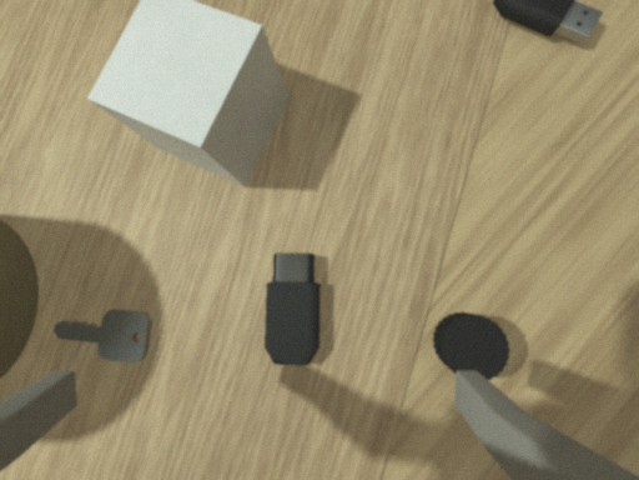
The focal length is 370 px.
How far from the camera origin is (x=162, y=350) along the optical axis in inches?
5.97

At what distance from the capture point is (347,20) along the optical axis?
16.3cm

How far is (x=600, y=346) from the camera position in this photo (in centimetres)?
13.4

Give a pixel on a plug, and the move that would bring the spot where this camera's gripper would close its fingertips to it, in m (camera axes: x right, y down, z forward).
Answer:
[292,310], offset (0.003, -0.010, 0.047)

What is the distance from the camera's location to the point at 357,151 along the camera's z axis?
0.505 ft

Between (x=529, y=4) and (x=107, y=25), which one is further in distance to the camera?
(x=107, y=25)

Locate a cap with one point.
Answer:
(471, 344)

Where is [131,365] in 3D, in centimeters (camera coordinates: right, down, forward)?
(-7.8, 5.2, 15.2)

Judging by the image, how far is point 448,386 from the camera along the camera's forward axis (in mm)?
138

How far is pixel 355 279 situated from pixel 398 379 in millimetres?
41

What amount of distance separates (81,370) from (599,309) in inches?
8.16

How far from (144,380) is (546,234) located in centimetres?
17.1

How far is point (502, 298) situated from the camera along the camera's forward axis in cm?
14.0

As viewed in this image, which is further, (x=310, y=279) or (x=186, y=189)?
(x=186, y=189)

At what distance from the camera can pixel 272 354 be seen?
0.137 meters

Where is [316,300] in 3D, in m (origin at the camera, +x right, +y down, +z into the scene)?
(-0.001, 0.023, 0.138)

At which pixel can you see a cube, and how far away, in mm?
(195, 85), 117 mm

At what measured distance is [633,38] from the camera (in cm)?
14.8

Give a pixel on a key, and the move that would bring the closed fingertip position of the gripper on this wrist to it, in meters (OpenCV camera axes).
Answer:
(112, 334), offset (-0.073, 0.002, 0.061)

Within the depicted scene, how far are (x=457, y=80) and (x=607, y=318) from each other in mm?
109
